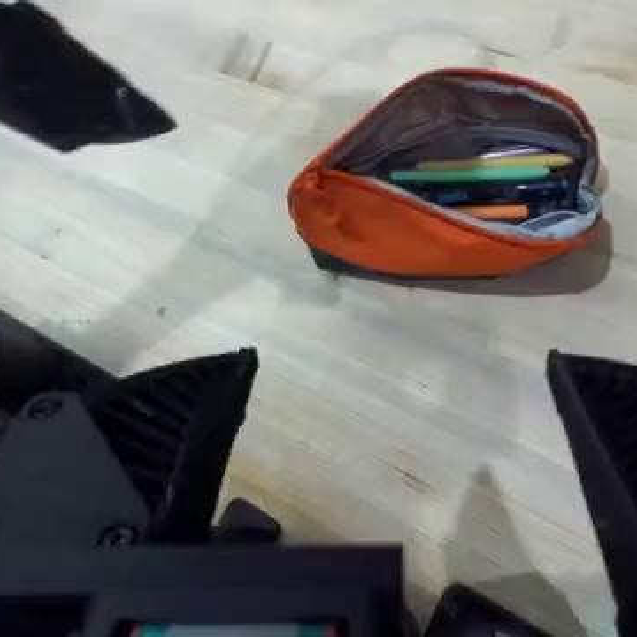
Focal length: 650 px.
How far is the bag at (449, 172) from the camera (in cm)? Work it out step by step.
Physical size: about 16.0 cm
Edge pixels: (449, 68), (449, 291)
Apparent size = 291 - 68 = 223 px
Distance from the camera = focal length * physical size / apparent size = 650 * 16.0 / 223 = 46.6 cm
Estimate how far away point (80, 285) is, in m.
0.584
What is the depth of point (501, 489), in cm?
43.8
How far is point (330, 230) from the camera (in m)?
0.466
